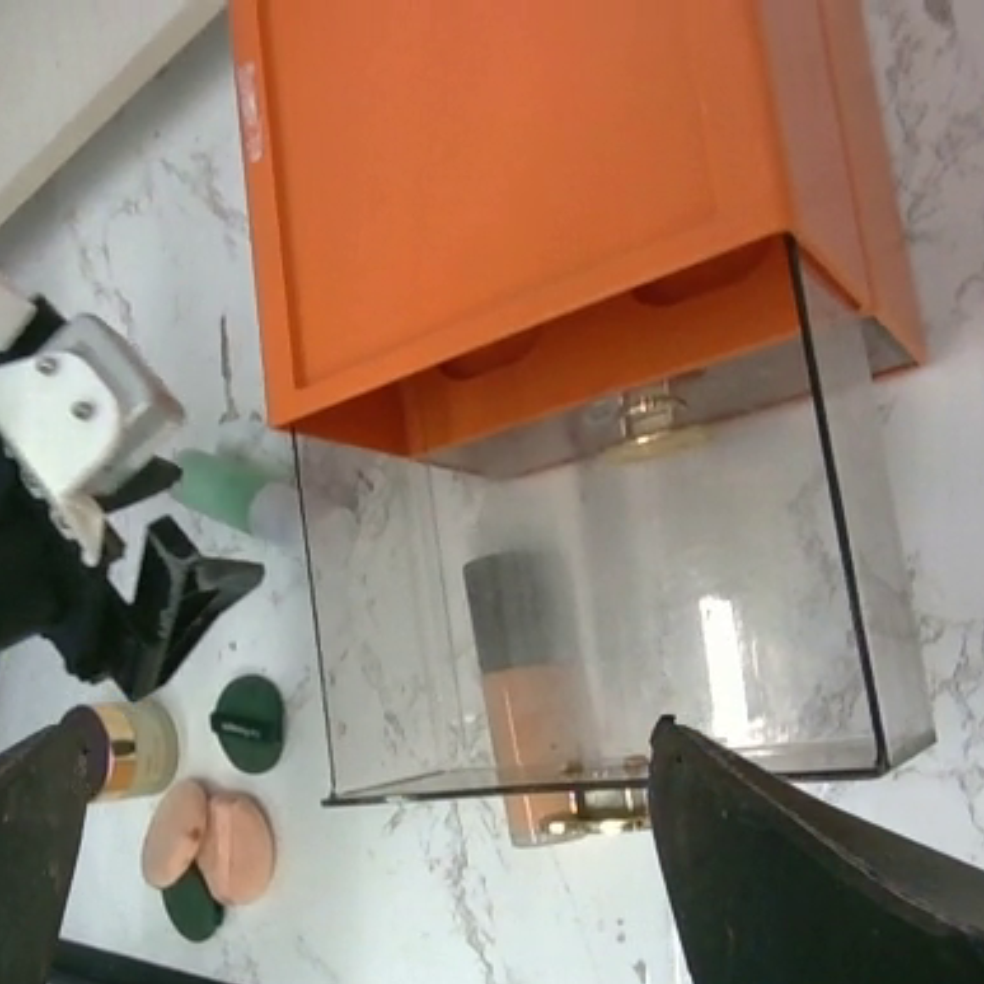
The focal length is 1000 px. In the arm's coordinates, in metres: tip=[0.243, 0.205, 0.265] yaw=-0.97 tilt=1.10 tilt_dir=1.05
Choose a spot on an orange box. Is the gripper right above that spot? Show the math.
Orange box: pixel (530, 209)
Going straight down, the gripper lands at: (851, 706)
Error right in the picture ≈ -0.032 m
Error up in the picture ≈ 0.131 m
Picture right, in the arm's axes = (cos(yaw), sin(yaw)) = (cos(-0.97), sin(-0.97)) = (0.565, -0.825)
Picture up, in the arm's axes = (-sin(yaw), cos(yaw)) = (0.825, 0.565)
Move = error right × picture right + error up × picture up = -0.032 × (0.565, -0.825) + 0.131 × (0.825, 0.565) = (0.090, 0.100) m
Target = tip + move = (0.243, 0.205) + (0.090, 0.100) = (0.333, 0.305) m
Length of the move = √(0.090² + 0.100²) = 0.135 m
Lined up (within 0.02 m)? 0.135 ≥ 0.02, so no
